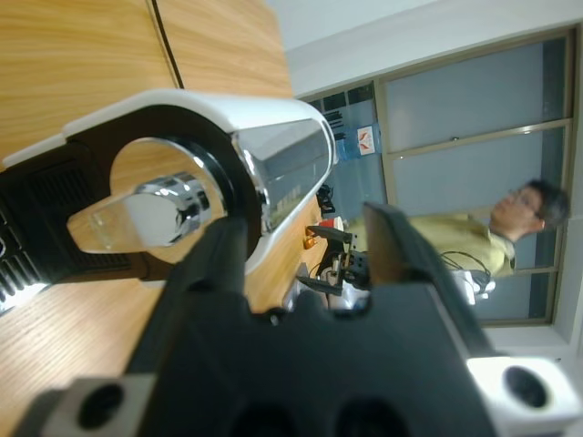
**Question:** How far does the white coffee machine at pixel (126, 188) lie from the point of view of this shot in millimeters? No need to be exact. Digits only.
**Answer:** 133

